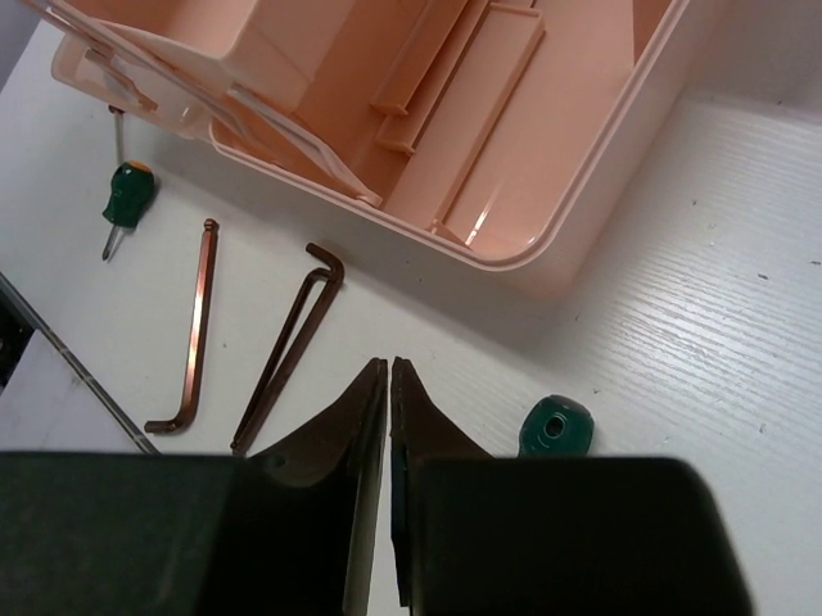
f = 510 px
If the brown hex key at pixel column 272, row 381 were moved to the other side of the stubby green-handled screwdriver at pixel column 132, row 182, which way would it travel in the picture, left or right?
left
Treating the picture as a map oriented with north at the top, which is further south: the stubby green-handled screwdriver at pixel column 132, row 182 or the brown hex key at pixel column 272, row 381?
the brown hex key
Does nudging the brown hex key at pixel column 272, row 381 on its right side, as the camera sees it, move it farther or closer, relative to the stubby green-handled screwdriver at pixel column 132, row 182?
closer
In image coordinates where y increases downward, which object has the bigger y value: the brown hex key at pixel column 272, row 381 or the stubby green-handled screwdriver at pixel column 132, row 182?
the brown hex key
